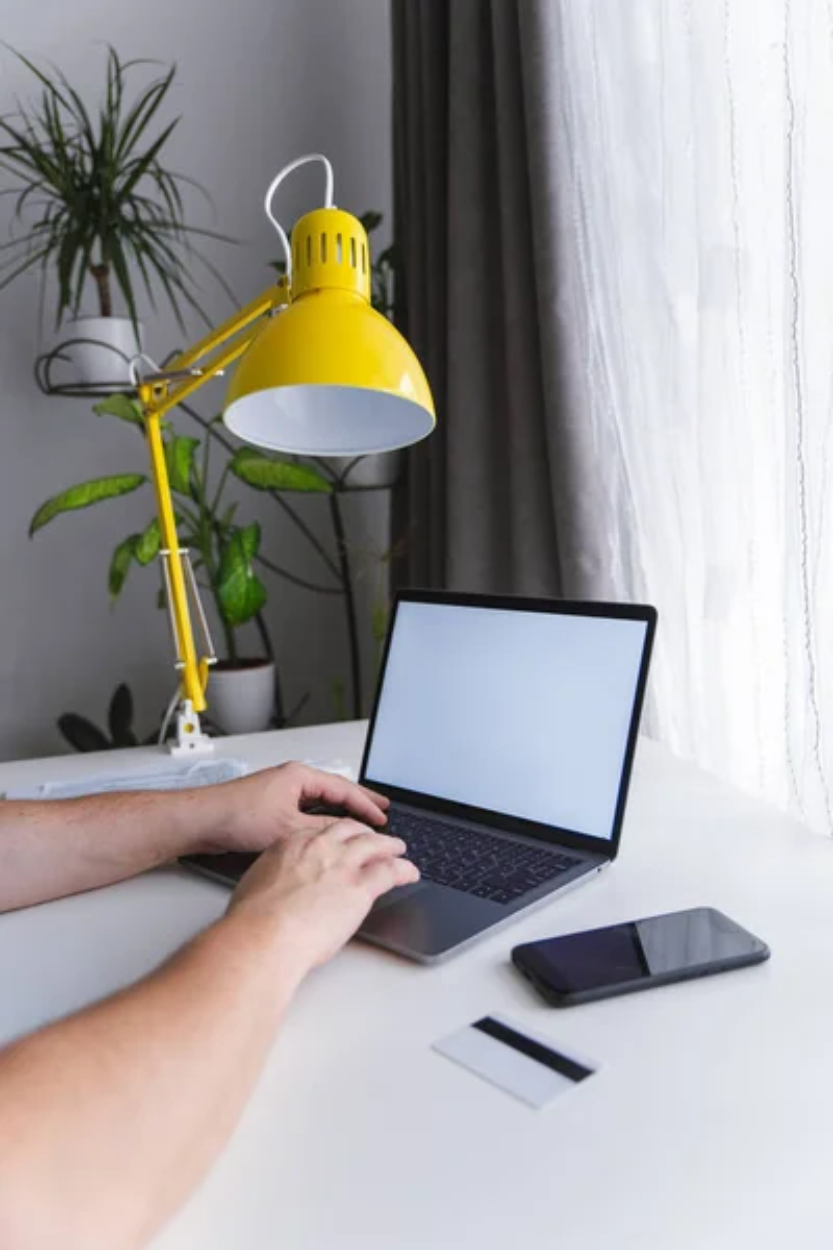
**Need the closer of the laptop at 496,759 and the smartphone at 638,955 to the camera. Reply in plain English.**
The smartphone is nearer the lens.

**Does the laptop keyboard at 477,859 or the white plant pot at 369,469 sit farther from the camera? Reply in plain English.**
Farther: the white plant pot

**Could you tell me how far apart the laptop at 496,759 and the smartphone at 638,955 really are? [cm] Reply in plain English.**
About 24.1 centimeters, straight-line.

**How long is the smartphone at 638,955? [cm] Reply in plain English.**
I'd guess 14.1 centimeters.

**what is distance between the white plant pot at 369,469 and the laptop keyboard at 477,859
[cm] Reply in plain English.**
My estimate is 97.0 centimeters.

